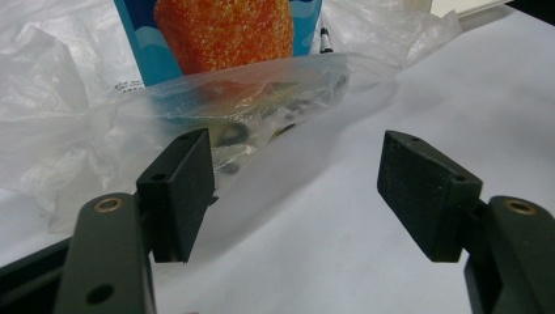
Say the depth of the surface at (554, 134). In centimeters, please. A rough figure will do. Around 26 cm.
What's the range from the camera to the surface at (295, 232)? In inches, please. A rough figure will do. 7 in or so.
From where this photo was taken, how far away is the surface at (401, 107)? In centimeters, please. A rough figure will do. 26 cm or so.
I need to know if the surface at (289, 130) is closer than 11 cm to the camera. No
